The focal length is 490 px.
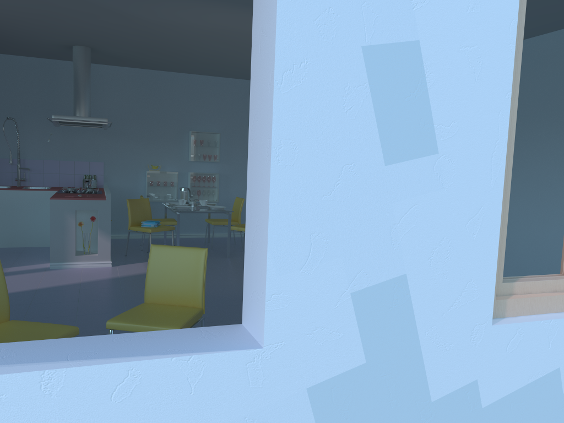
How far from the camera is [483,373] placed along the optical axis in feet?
5.07

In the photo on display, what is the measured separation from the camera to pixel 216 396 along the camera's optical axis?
4.05ft

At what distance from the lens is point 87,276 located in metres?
4.89

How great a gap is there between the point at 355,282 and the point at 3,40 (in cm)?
598

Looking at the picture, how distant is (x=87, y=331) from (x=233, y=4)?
2.80 meters

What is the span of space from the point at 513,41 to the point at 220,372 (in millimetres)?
1261

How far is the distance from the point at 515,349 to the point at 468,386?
21 centimetres

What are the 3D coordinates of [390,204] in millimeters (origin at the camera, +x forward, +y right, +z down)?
(1359, 303, -19)

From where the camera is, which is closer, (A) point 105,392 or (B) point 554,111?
(A) point 105,392

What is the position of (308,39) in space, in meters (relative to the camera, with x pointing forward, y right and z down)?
(1.22, 0.07, -0.43)

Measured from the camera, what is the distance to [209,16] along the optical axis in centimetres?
444

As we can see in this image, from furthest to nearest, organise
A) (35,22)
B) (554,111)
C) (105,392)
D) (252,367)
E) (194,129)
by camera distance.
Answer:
(194,129)
(35,22)
(554,111)
(252,367)
(105,392)

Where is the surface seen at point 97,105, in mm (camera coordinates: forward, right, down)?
(6963, -2626, -1511)

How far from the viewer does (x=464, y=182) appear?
1440mm

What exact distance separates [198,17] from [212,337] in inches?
151

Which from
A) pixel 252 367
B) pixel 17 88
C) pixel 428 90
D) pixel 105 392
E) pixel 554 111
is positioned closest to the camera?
pixel 105 392

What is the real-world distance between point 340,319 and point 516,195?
12.6 feet

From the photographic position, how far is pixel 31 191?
20.5 ft

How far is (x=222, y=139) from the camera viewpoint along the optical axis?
7.65 meters

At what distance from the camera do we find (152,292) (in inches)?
110

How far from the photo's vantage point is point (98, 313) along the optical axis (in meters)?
3.75

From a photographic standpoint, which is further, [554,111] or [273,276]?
[554,111]

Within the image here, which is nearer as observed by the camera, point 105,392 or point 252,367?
point 105,392
